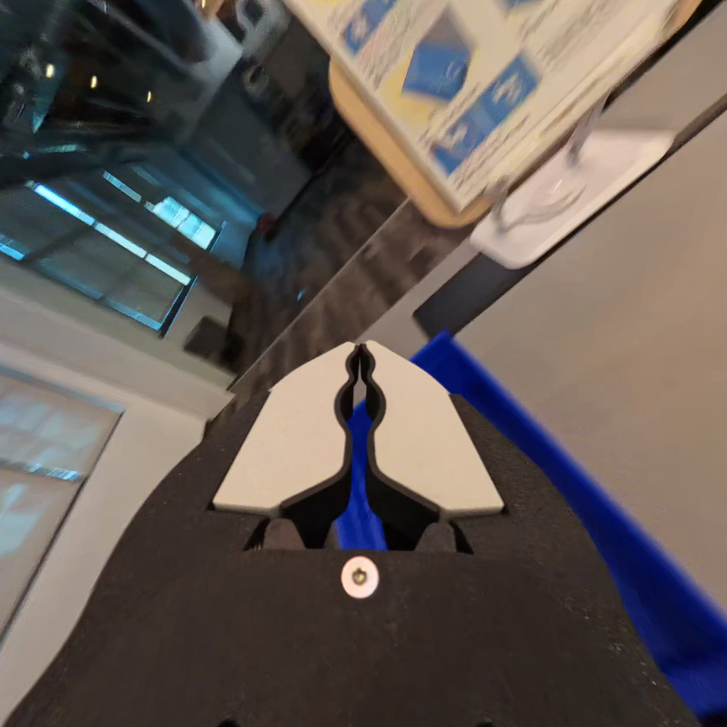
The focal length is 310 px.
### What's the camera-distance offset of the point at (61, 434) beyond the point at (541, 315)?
1.90 metres

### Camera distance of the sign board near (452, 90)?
0.33 metres

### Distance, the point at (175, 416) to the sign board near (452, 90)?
3.42 metres

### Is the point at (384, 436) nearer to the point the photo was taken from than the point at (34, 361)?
yes

